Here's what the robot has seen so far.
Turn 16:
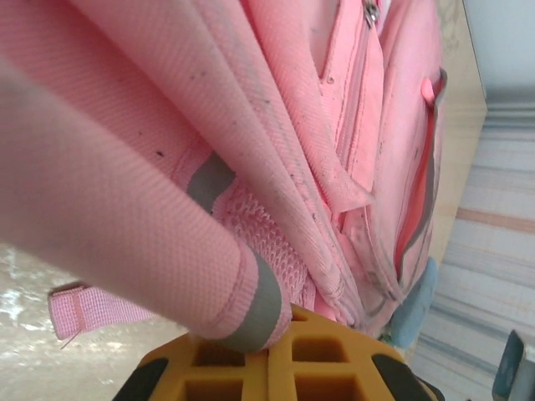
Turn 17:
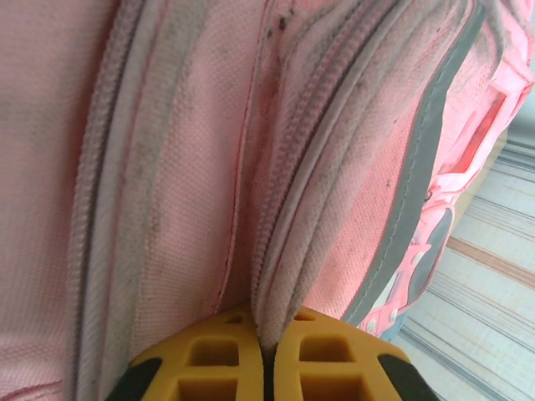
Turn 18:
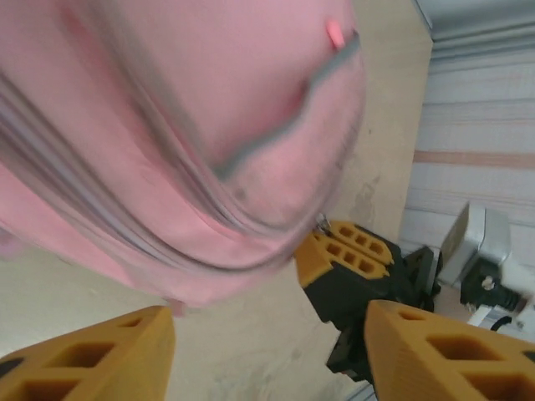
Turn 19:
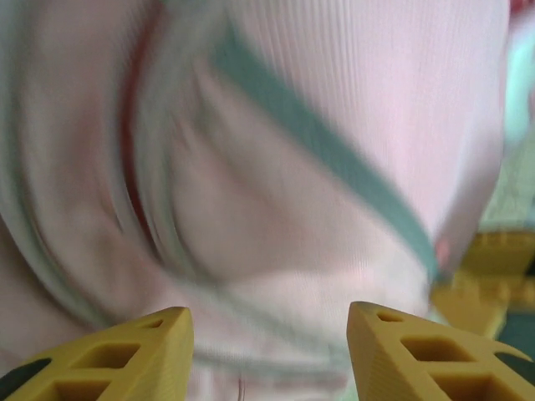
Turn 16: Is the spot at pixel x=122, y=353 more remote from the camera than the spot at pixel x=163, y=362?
Yes
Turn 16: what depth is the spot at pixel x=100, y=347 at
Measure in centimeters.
Around 18.6 centimetres
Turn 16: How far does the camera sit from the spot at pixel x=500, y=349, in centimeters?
Around 62.6 centimetres
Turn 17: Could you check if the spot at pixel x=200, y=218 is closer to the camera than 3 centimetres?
No
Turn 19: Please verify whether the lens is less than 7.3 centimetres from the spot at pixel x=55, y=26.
No
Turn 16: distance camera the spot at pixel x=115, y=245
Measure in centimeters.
Around 5.0 centimetres
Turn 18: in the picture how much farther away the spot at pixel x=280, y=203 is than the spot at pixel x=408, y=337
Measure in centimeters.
Around 14.1 centimetres
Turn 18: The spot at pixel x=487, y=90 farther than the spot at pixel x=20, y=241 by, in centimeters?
Around 46.3 centimetres
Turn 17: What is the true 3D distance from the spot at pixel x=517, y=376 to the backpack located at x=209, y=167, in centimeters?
Around 77.1 centimetres
